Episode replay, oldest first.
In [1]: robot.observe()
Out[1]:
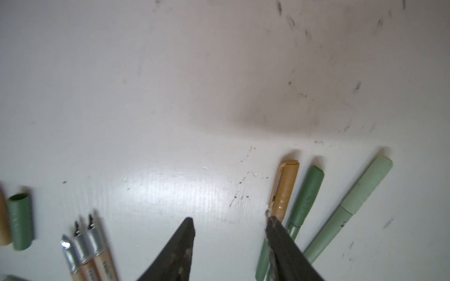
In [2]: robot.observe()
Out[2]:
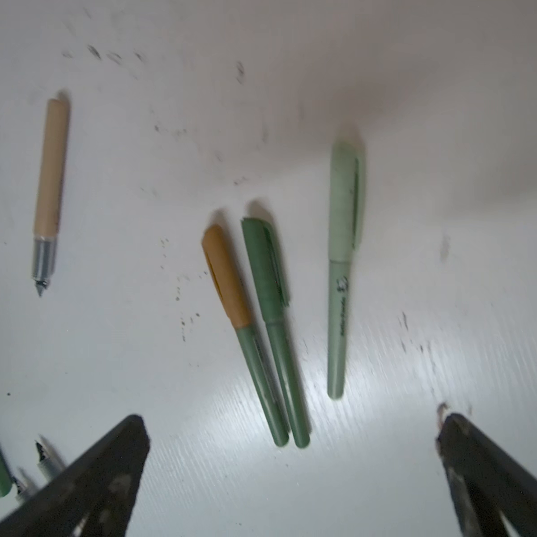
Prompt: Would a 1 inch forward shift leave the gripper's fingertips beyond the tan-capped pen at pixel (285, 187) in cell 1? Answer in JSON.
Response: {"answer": false}

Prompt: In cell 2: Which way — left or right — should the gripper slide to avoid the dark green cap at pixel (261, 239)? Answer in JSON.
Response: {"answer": "right"}

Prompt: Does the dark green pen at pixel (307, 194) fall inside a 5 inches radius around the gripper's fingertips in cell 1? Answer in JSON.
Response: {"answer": true}

